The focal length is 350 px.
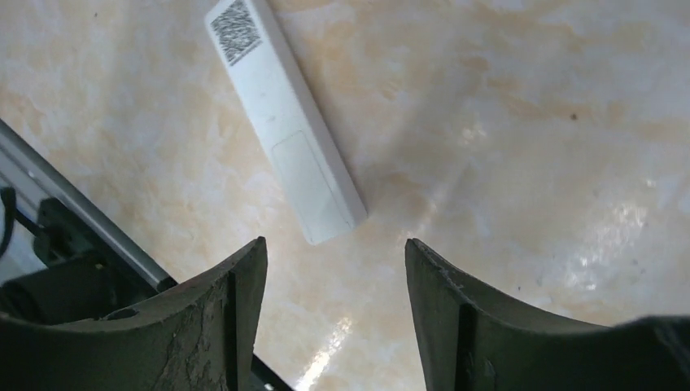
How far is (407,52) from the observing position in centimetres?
18.3

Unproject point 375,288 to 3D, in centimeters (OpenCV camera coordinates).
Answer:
(1.9, 5.6, 21.7)

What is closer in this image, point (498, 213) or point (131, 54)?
point (498, 213)

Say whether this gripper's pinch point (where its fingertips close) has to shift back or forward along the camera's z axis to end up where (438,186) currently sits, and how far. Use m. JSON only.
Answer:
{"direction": "forward", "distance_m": 0.041}

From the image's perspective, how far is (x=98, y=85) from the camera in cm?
28.3

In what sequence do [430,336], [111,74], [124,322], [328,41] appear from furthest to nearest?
[111,74] > [328,41] > [430,336] > [124,322]

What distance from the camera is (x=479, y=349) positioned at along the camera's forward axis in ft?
0.235

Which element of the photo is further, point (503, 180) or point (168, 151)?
point (168, 151)

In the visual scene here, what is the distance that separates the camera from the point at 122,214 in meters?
0.302

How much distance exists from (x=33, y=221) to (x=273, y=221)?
296 millimetres

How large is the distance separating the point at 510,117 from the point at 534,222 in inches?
2.10

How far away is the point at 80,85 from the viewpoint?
292mm

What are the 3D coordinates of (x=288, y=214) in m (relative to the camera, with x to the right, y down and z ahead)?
(-0.037, 0.011, 0.233)

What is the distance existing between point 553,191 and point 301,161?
0.129m

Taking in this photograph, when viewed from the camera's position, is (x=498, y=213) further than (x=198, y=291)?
Yes

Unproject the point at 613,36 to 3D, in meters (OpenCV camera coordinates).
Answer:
(0.114, -0.069, 0.148)

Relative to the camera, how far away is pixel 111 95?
279 millimetres

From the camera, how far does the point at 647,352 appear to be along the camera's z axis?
0.037m

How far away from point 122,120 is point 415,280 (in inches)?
10.62

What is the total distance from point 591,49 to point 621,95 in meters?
0.024

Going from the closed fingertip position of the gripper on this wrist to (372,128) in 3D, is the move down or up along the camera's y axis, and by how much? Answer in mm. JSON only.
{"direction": "up", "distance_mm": 60}

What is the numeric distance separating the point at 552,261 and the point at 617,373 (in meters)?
0.152

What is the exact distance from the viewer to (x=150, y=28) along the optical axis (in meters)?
0.250

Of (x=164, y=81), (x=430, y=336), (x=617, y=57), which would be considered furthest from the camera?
(x=164, y=81)

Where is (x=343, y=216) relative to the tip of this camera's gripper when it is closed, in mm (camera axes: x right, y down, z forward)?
(3, -10, 44)

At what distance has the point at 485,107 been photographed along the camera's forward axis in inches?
6.83

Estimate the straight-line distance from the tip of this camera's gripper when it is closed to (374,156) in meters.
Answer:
0.071
